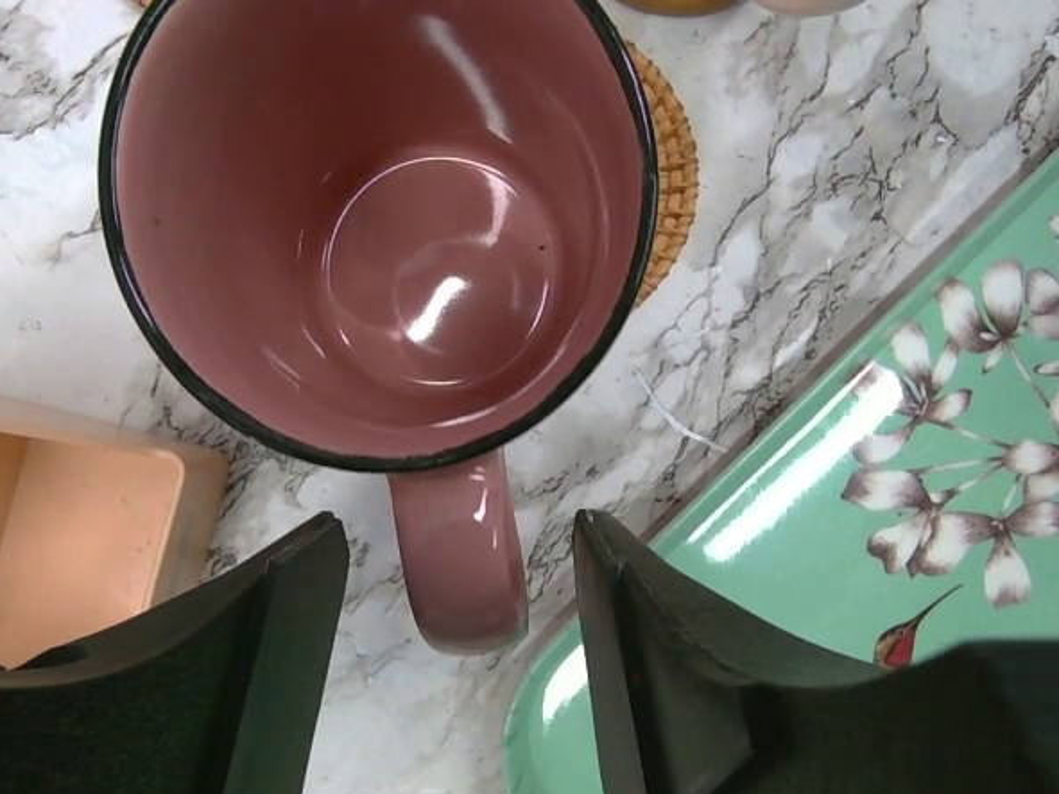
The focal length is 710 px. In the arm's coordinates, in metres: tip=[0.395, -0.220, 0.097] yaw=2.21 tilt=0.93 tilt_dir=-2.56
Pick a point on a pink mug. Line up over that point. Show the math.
Pink mug: pixel (380, 210)
Where the gripper would land: (458, 526)
Gap right in the image ≈ -0.016 m
Gap up in the image ≈ 0.064 m
Image right, in the arm's axes = (cos(yaw), sin(yaw)) = (cos(2.21), sin(2.21)) = (-0.597, 0.803)
Image up, in the arm's axes = (-sin(yaw), cos(yaw)) = (-0.803, -0.597)
Move = gap right · image right + gap up · image up = -0.016 · (-0.597, 0.803) + 0.064 · (-0.803, -0.597) = (-0.042, -0.051) m
New position = tip + move = (0.395, -0.220) + (-0.042, -0.051) = (0.353, -0.271) m
Distance to move = √((-0.042)² + (-0.051)²) = 0.066 m
Lined up before moving (within 0.02 m)? 0.066 ≥ 0.02, so no
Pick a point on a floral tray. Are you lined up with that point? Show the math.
Floral tray: pixel (886, 524)
Where the gripper would land: (458, 526)
Gap right in the image ≈ 0.148 m
Gap up in the image ≈ -0.007 m
Image right, in the arm's axes = (cos(yaw), sin(yaw)) = (cos(2.21), sin(2.21)) = (-0.597, 0.803)
Image up, in the arm's axes = (-sin(yaw), cos(yaw)) = (-0.803, -0.597)
Move = gap right · image right + gap up · image up = 0.148 · (-0.597, 0.803) + (-0.007) · (-0.803, -0.597) = (-0.083, 0.123) m
New position = tip + move = (0.395, -0.220) + (-0.083, 0.123) = (0.312, -0.097) m
Distance to move = √((-0.083)² + 0.123²) = 0.148 m
Lined up (within 0.02 m)? 0.148 ≥ 0.02, so no
